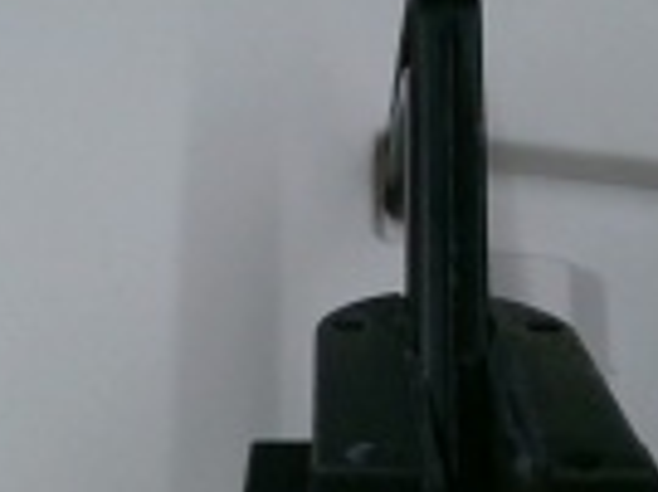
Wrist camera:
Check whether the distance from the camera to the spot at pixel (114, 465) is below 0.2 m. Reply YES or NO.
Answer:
YES.
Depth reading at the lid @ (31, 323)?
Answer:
0.110 m.
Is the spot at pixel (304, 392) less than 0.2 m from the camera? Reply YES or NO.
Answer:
YES.
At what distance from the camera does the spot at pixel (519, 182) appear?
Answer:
0.145 m.
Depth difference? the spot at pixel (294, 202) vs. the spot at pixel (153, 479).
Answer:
0.021 m.
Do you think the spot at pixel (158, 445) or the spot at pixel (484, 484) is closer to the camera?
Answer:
The spot at pixel (484, 484).
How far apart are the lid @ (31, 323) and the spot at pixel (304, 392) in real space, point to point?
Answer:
0.030 m.
